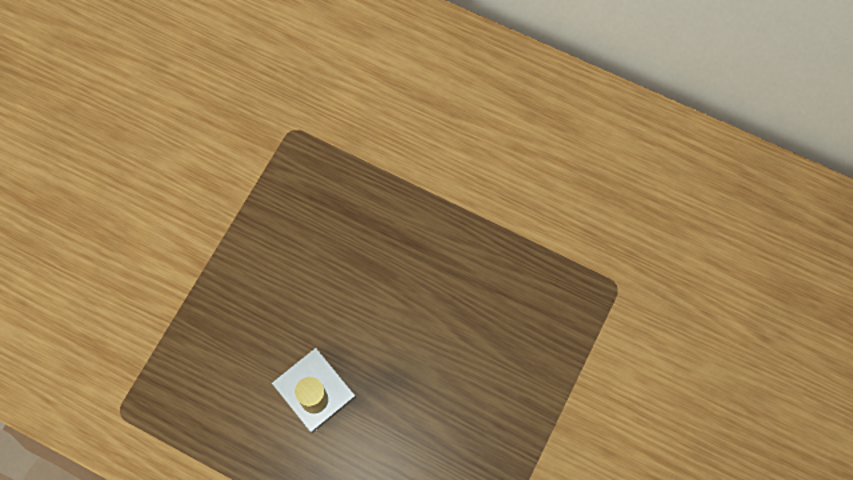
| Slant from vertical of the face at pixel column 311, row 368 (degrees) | 90 |
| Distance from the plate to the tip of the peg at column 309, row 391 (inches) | 1.9 |
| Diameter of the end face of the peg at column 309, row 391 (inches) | 1.2 |
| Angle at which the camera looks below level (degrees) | 71 |
